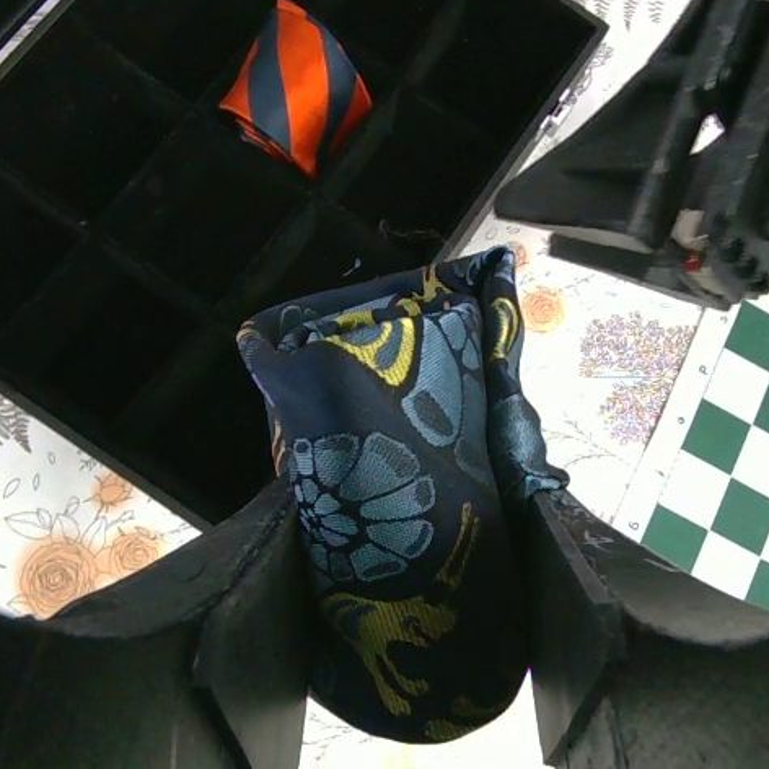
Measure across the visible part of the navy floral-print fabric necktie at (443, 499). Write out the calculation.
Physical size ≈ 4.7 cm
Edges: (302, 529), (564, 474)
Size in the image = √((564 − 302)² + (529 − 474)²) = 268 px
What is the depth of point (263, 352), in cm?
11.1
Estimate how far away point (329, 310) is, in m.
0.12
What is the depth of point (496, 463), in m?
0.12
